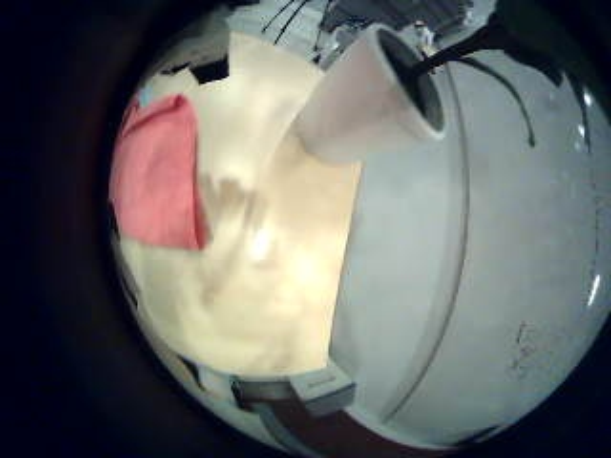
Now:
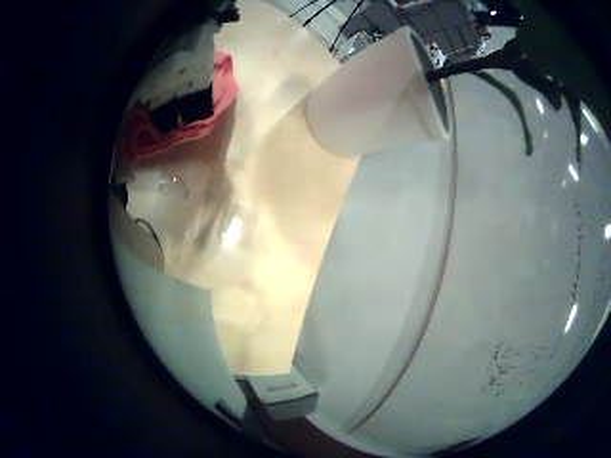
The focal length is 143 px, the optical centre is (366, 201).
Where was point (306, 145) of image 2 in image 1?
[306, 164]
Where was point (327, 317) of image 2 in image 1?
[358, 309]
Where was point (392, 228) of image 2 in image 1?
[409, 217]
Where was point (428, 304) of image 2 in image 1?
[452, 289]
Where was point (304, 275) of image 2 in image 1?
[327, 279]
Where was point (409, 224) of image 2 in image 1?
[425, 211]
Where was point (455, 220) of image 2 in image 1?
[471, 202]
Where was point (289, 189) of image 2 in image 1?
[299, 208]
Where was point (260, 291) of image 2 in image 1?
[290, 299]
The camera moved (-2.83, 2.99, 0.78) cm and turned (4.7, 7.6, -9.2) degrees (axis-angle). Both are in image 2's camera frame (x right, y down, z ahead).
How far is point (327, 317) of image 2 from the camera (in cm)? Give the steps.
Match in image 1: (358, 309)
Lens distortion: too large to triangulate
Depth by eye ≈ 69.7 cm
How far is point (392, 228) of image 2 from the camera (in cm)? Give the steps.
Match in image 1: (409, 217)
Lens distortion: small
With the camera's turn undone = (409, 217) rotated by (-4.7, -7.6, 9.2) degrees = (386, 233)
Parallax in x = 386 − 392 = -6 px, too small to triangulate
Depth by eye ≈ 71.5 cm
